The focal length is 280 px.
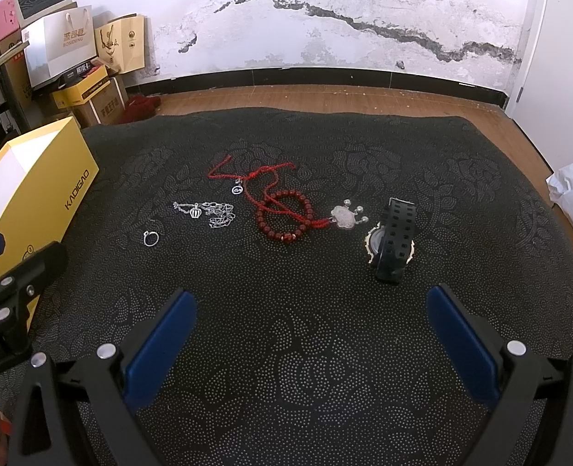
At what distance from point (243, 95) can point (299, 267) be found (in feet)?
4.616

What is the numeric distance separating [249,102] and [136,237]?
49.40 inches

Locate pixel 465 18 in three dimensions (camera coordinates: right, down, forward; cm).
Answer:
(92.9, -113.3, 94.3)

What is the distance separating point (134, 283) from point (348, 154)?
302mm

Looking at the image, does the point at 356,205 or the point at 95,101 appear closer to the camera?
the point at 356,205

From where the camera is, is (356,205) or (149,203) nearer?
(356,205)

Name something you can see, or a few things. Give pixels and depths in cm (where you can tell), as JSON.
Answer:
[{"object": "yellow box", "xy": [31, 195]}, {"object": "silver ring", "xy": [151, 239]}, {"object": "small round charm", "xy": [237, 190], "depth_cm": 32.8}, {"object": "silver lock pendant", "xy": [346, 217], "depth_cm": 28.7}, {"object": "black watch", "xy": [392, 239], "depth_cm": 20.6}, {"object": "dark red bead bracelet", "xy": [286, 216]}]

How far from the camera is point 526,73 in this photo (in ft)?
3.136

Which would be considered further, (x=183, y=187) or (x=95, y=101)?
(x=95, y=101)

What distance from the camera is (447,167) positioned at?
0.333 metres

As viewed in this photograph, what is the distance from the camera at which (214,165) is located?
1.182 feet

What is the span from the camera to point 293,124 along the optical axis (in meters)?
0.408

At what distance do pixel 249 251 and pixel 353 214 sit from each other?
0.114 metres

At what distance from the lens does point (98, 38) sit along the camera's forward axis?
1.085 m

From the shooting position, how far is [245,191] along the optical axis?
32.5 centimetres

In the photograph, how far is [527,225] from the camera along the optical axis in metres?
0.263

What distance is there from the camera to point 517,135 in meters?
1.112

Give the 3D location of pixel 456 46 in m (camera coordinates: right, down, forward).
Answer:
(0.923, -1.018, 1.093)
